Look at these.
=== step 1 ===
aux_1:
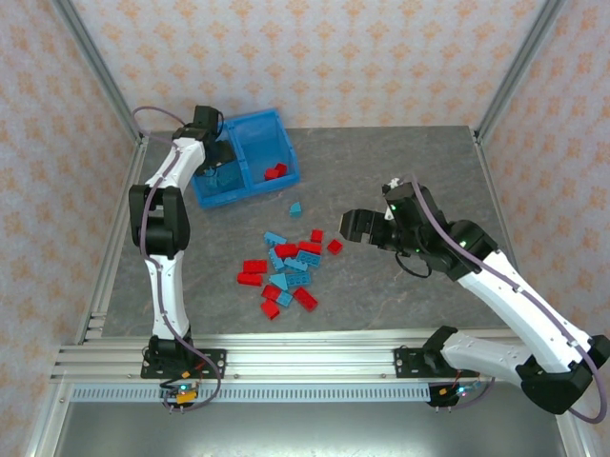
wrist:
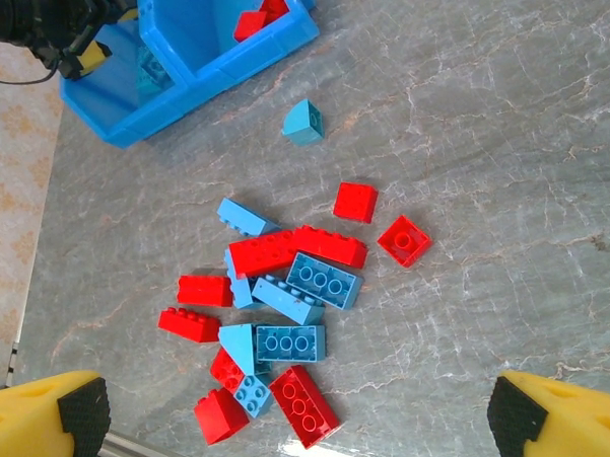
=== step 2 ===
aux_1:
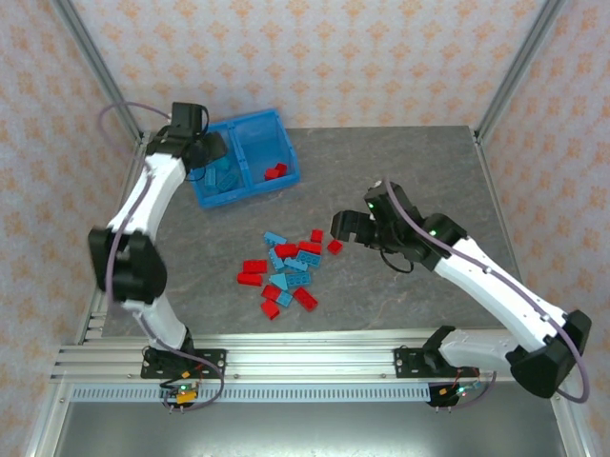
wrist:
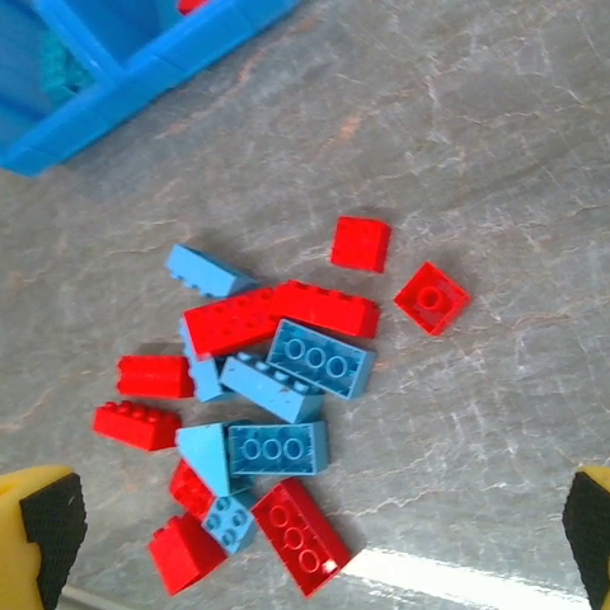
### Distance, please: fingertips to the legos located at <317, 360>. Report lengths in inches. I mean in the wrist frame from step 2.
9.1

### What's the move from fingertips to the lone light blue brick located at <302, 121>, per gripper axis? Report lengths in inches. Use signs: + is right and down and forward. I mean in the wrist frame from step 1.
[0.2, -0.3, 13.1]

